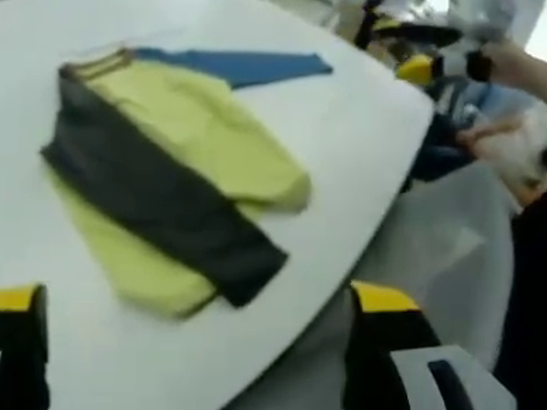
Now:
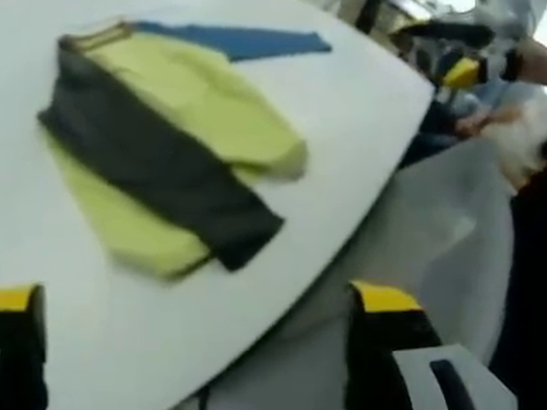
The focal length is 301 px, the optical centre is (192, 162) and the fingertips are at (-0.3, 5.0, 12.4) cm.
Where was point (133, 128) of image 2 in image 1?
[137, 165]
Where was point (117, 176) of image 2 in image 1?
[123, 216]
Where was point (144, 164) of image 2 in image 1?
[149, 202]
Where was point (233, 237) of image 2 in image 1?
[238, 274]
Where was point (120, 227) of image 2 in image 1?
[128, 270]
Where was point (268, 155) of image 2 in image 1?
[272, 190]
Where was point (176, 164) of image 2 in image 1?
[181, 202]
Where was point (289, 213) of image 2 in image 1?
[293, 247]
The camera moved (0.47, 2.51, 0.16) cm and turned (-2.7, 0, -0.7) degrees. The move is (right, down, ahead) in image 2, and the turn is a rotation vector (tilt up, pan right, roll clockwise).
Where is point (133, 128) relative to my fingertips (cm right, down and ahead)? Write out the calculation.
In image 1: (137, 165)
Lens distortion: small
Without the rotation = (137, 165) rotated by (2.7, 0, 0.7) degrees = (137, 150)
Shift in y = 150 - 128 = 22 px
Pixels from centre = 150 - 162 = -12 px
Depth = (focal length · move down - pixels from centre · move ahead) / shift = (301 · 2.51 - (-12) · 0.16) / 22 = (755.51 - (-1.92)) / 22 = 757.43 / 22 = 34.4 cm
Right of the camera = (x - centre x) · depth / focal length = (133 - 192) · 34.4 / 301 = -6.7 cm
Down from the camera = (y - centre y) · depth / focal length = (128 - 162) · 34.4 / 301 = -3.9 cm
From the fingertips = (right, down, depth) - fingertips = (-6.7, -3.9, 34.4) - (-0.3, 5.0, 12.4) = (-6.4, -8.9, 22.0) cm
Between the fingers? no
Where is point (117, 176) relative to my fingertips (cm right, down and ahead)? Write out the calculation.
In image 1: (123, 216)
Lens distortion: small
Without the rotation = (123, 216) rotated by (2.7, 0, 0.7) degrees = (123, 201)
Shift in y = 201 - 176 = 25 px
Pixels from centre = 201 - 162 = 39 px
Depth = (focal length · move down - pixels from centre · move ahead) / shift = (301 · 2.51 - 39 · 0.16) / 25 = (755.51 - 6.24) / 25 = 749.27 / 25 = 30.0 cm
Right of the camera ≈ -7.7 cm
Down from the camera ≈ 1.5 cm
From the fingertips = (right, down, depth) - fingertips = (-7.7, 1.5, 30.0) - (-0.3, 5.0, 12.4) = (-7.4, -3.5, 17.6) cm
Between the fingers? no
